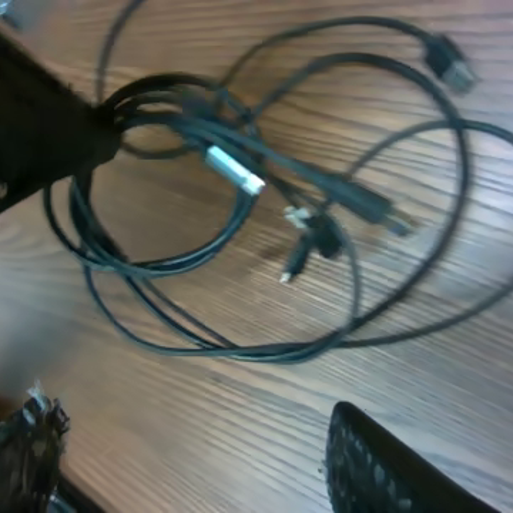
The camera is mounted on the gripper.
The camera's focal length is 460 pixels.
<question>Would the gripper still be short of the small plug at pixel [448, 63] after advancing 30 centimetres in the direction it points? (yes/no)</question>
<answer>no</answer>
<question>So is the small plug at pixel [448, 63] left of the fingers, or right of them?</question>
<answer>right</answer>
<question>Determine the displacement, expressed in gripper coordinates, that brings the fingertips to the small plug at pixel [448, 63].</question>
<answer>13.0 centimetres to the right, 6.2 centimetres up and 19.4 centimetres forward</answer>
